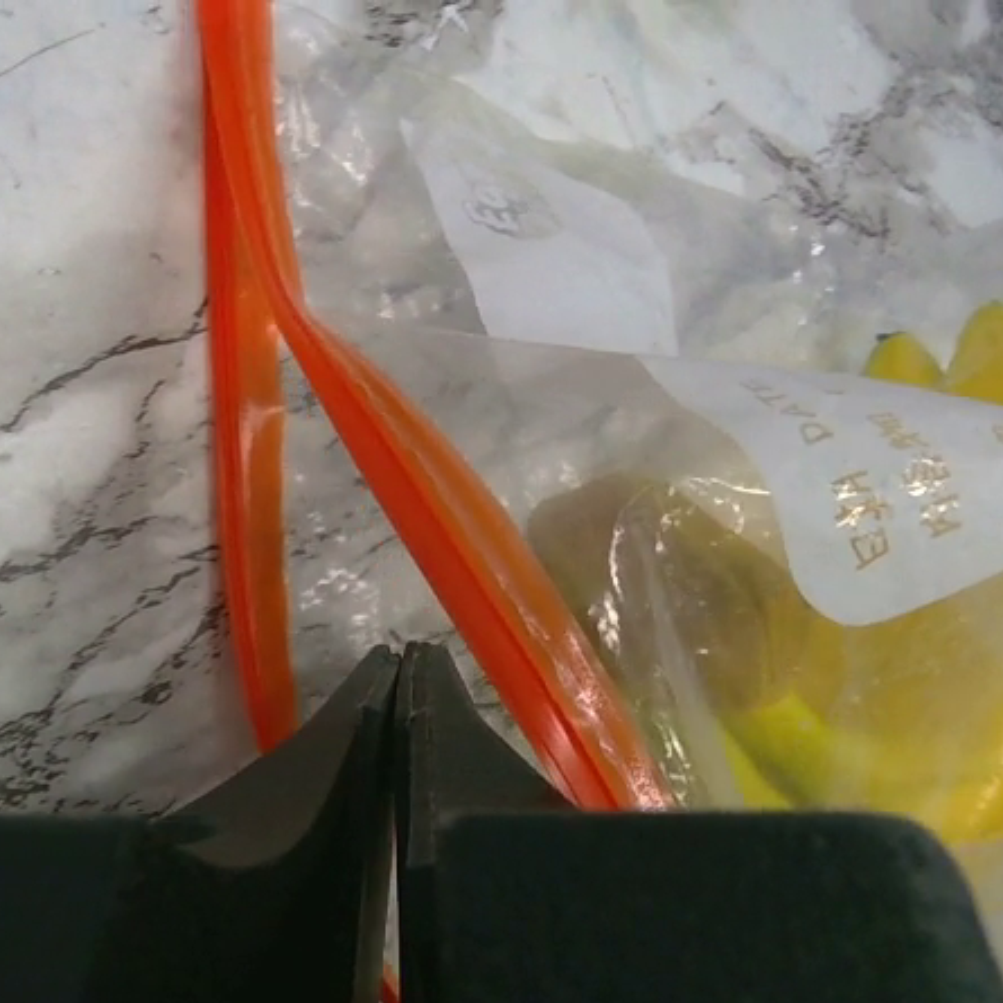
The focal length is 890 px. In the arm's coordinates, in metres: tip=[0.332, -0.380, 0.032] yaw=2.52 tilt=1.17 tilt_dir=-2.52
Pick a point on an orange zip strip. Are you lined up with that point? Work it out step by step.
Orange zip strip: at (393, 474)
Spot straight below the gripper: (402, 662)
Error right in the image ≈ -0.016 m
Error up in the image ≈ 0.026 m
Image right, in the arm's axes = (cos(yaw), sin(yaw)) = (cos(2.52), sin(2.52)) = (-0.813, 0.582)
Image up, in the arm's axes = (-sin(yaw), cos(yaw)) = (-0.582, -0.813)
Move = error right × image right + error up × image up = -0.016 × (-0.813, 0.582) + 0.026 × (-0.582, -0.813) = (-0.002, -0.030) m
Goal = tip + move = (0.332, -0.380) + (-0.002, -0.030) = (0.330, -0.410) m
Distance to move = √((-0.002)² + (-0.030)²) = 0.030 m
Lined up (within 0.02 m)? 0.030 ≥ 0.02, so no
